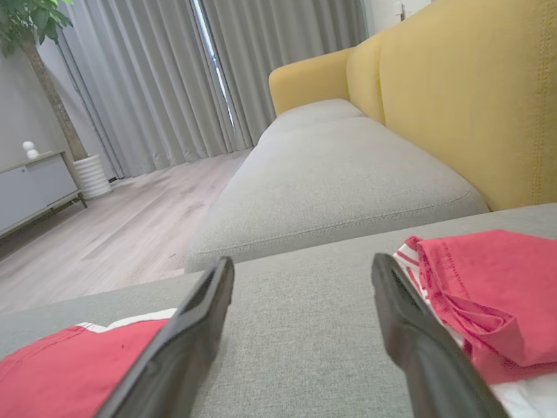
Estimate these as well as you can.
Question: How far does the spot at (185,54) lie from the point of view of this shot, in metres? Answer in a sentence.
Answer: The depth of the spot at (185,54) is 3.54 m.

Question: How far apart, point to point, are the spot at (126,231) and the spot at (88,31), in metres? Answer in a sentence.
Answer: The vector from the spot at (126,231) to the spot at (88,31) has a length of 2.58 m.

Question: Estimate how far the spot at (253,66) lies from the spot at (185,54) in the physical scene. (in metres) Answer in a sentence.
Answer: A string stretched from the spot at (185,54) to the spot at (253,66) would measure 0.68 m.

Question: Using depth, how far is the spot at (118,281) from the spot at (281,171), in metres? Answer in a sentence.
Answer: The spot at (281,171) lies at a distance from the spot at (118,281) of about 0.94 m.

Question: Report the depth value at the spot at (409,189). (in metres) Answer in a sentence.
Answer: The distance from the camera to the spot at (409,189) is 0.59 m.

Question: Check which of the spot at (88,31) and the spot at (126,231) is farther from the camera. Answer in a sentence.
Answer: Depth comparison of the spot at (88,31) and the spot at (126,231): the farther is the spot at (88,31).

